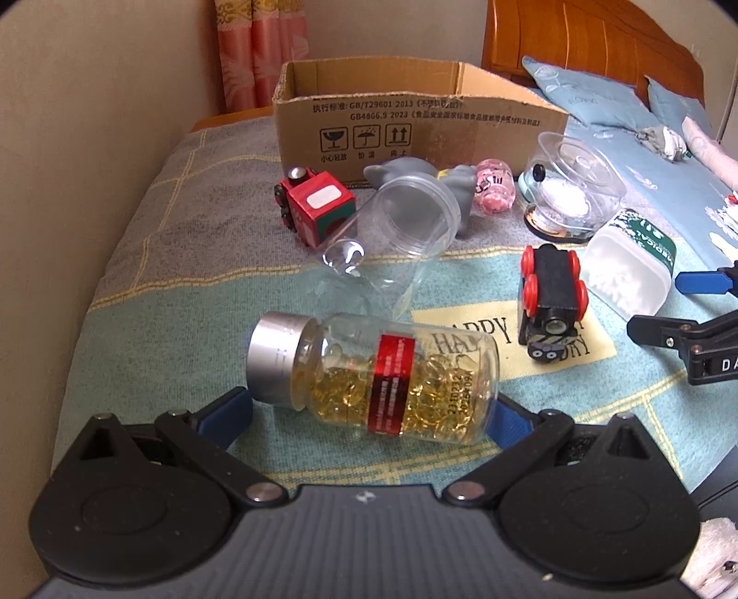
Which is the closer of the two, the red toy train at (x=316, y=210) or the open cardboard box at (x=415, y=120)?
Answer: Closer: the red toy train
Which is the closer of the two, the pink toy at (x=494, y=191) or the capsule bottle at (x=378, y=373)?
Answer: Closer: the capsule bottle
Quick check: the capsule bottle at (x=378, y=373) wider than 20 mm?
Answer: Yes
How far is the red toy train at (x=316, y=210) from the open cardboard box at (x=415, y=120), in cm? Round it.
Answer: Close to 12 cm.
